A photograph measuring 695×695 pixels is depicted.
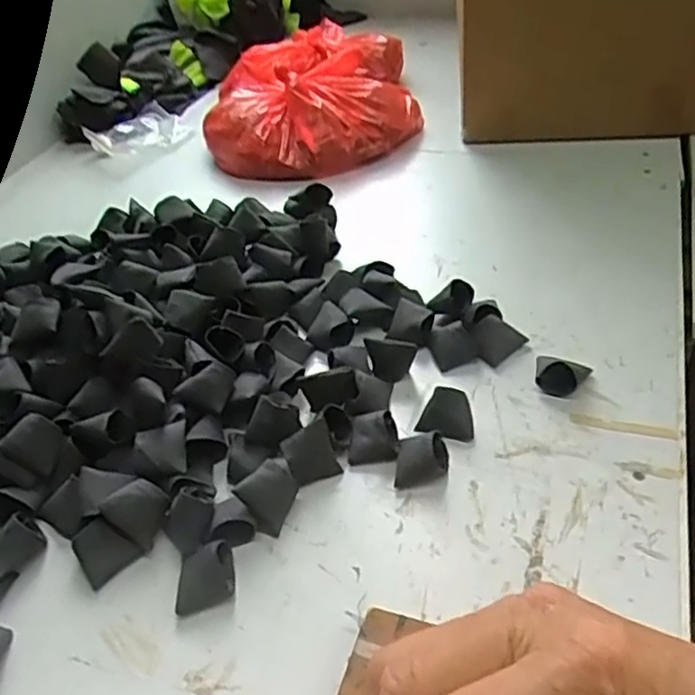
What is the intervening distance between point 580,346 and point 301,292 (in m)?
0.261

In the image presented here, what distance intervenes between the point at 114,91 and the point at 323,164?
0.382 meters

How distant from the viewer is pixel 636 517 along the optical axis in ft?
1.534

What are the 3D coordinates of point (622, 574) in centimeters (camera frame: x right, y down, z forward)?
(17.3, 14.3, 43.6)

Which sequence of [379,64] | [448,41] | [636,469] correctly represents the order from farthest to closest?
[448,41] > [379,64] > [636,469]

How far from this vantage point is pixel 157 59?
1.115 metres

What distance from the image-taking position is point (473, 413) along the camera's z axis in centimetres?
55.3

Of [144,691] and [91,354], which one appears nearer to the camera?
[144,691]

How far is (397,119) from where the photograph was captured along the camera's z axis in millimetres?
913

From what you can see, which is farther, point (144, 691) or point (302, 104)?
point (302, 104)

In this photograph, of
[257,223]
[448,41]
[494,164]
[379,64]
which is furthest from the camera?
[448,41]

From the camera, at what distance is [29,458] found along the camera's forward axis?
0.524m

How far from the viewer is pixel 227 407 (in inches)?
21.69

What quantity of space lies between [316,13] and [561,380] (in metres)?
1.033

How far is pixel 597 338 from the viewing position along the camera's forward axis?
594 mm

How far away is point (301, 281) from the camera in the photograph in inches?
26.64

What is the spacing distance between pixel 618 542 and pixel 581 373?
0.518 ft

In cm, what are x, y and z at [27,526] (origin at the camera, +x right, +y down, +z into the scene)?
(-22.4, 12.6, 49.0)

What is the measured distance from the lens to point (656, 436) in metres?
0.519

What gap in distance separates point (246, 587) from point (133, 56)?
3.161 feet

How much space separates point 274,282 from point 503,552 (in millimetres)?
332

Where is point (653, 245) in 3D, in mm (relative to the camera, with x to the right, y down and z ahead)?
(309, -103, 700)

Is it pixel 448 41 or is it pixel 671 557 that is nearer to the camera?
pixel 671 557
